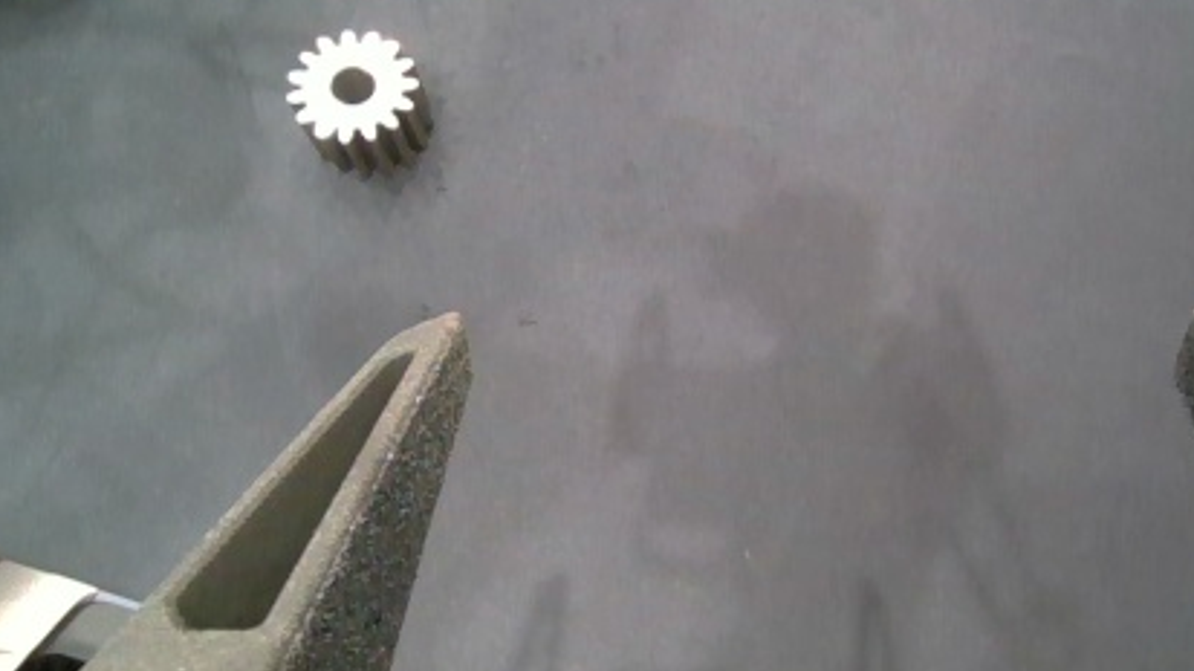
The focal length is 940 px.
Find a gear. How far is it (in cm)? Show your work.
Location: (357, 96)
Endpoints: (331, 40), (389, 169)
Span in the image = √((389 - 331)² + (169 - 40)²) = 141 px
Physical span ≈ 4.5 cm
Depth = focal length × physical span / span in the image = 940 × 4.5 / 141 = 30.0 cm
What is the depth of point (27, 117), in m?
0.32
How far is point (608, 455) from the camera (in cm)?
31.3
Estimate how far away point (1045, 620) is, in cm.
31.3
